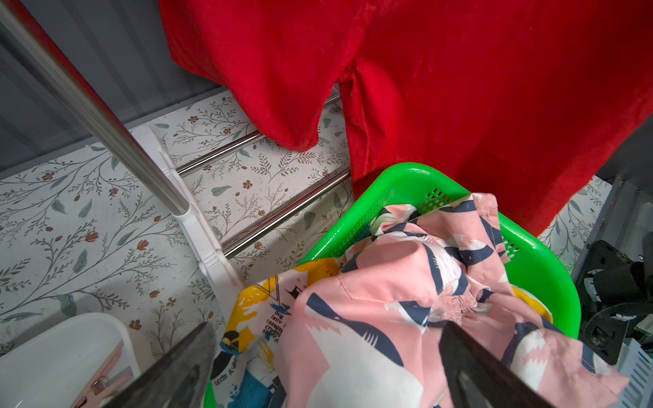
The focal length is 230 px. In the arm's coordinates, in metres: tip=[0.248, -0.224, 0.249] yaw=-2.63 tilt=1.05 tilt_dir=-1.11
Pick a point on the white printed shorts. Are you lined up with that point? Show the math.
White printed shorts: at (254, 317)
Spot straight below the gripper: (319, 341)
Error right in the picture: about -0.050 m
Error up in the picture: about 0.019 m
Picture right, in the arm's axes = (cos(yaw), sin(yaw)) = (cos(-2.63), sin(-2.63)) = (-0.872, -0.490)
Picture up, in the arm's axes = (-sin(yaw), cos(yaw)) = (0.490, -0.872)
Move = error right * picture right + error up * picture up = -0.050 * (-0.872, -0.490) + 0.019 * (0.490, -0.872) = (0.053, 0.008) m
New position = tip + move = (0.248, -0.224) + (0.053, 0.008) = (0.301, -0.216) m
Distance to move = sqrt(0.053^2 + 0.008^2) = 0.054 m
Lined up (within 0.02 m)? 0.054 >= 0.02, so no
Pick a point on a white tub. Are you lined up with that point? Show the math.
White tub: at (70, 338)
Spot straight below the gripper: (319, 341)
Error right in the picture: about -0.250 m
Error up in the picture: about 0.011 m
Picture right, in the arm's axes = (cos(yaw), sin(yaw)) = (cos(-2.63), sin(-2.63)) = (-0.872, -0.490)
Picture up, in the arm's axes = (-sin(yaw), cos(yaw)) = (0.490, -0.872)
Move = error right * picture right + error up * picture up = -0.250 * (-0.872, -0.490) + 0.011 * (0.490, -0.872) = (0.223, 0.113) m
New position = tip + move = (0.248, -0.224) + (0.223, 0.113) = (0.471, -0.111) m
Distance to move = sqrt(0.223^2 + 0.113^2) = 0.250 m
Lined up (within 0.02 m)? 0.250 >= 0.02, so no
